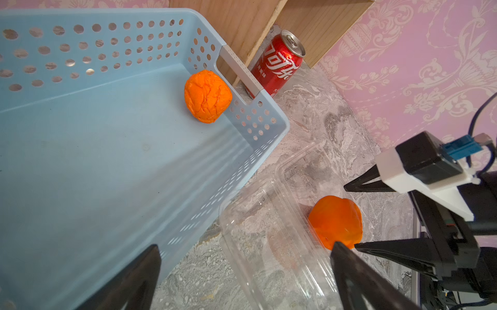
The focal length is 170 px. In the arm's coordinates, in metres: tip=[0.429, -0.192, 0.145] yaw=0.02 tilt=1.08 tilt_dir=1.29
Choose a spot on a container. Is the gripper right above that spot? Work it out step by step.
Container: pixel (280, 60)
Where the gripper would land: (189, 256)
Offset right in the image ≈ 0.081 m
Offset up in the image ≈ 0.262 m
Image right, in the arm's axes = (cos(yaw), sin(yaw)) = (cos(0.02), sin(0.02)) = (1.000, 0.020)
Image up, in the arm's axes = (-sin(yaw), cos(yaw)) = (-0.020, 1.000)
Move = offset right × image right + offset up × image up = 0.081 × (1.000, 0.020) + 0.262 × (-0.020, 1.000) = (0.076, 0.264) m
Target = tip + move = (0.429, -0.192) + (0.076, 0.264) = (0.505, 0.072) m
Distance to move = √(0.076² + 0.264²) = 0.275 m
Lined up (within 0.02 m)? 0.275 ≥ 0.02, so no
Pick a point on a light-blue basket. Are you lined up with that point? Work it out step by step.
Light-blue basket: pixel (119, 177)
Where the gripper would land: (189, 256)
Offset right in the image ≈ -0.088 m
Offset up in the image ≈ 0.071 m
Image right, in the arm's axes = (cos(yaw), sin(yaw)) = (cos(0.02), sin(0.02)) = (1.000, 0.020)
Image up, in the arm's axes = (-sin(yaw), cos(yaw)) = (-0.020, 1.000)
Move = offset right × image right + offset up × image up = -0.088 × (1.000, 0.020) + 0.071 × (-0.020, 1.000) = (-0.089, 0.069) m
Target = tip + move = (0.429, -0.192) + (-0.089, 0.069) = (0.340, -0.123) m
Distance to move = √((-0.089)² + 0.069²) = 0.113 m
Lined up (within 0.02 m)? 0.113 ≥ 0.02, so no
